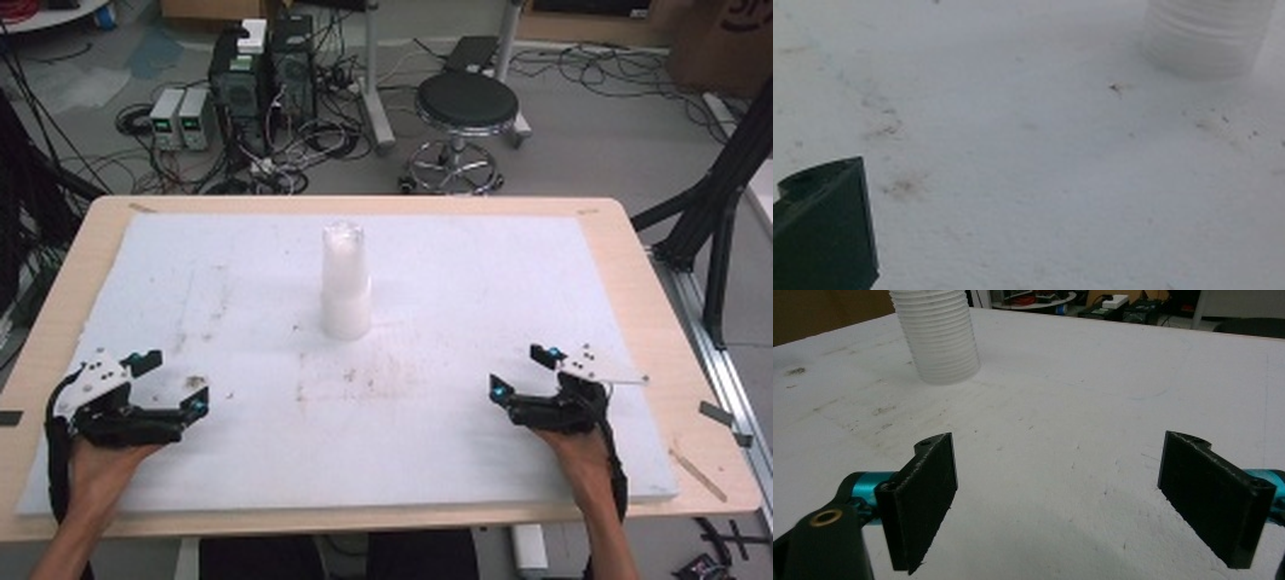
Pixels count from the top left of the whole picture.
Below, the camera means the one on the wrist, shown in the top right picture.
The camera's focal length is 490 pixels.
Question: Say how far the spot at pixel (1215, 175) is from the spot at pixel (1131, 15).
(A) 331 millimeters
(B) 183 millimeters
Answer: B

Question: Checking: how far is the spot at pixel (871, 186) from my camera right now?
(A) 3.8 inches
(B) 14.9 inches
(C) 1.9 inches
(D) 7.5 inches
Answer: D

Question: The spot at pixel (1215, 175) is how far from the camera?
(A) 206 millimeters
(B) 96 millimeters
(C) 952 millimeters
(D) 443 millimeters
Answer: A

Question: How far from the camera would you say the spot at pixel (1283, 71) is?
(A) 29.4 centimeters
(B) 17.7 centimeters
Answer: A

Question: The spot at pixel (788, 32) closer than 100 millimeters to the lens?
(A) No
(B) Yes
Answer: A

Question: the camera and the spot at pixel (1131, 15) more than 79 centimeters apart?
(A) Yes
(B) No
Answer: B

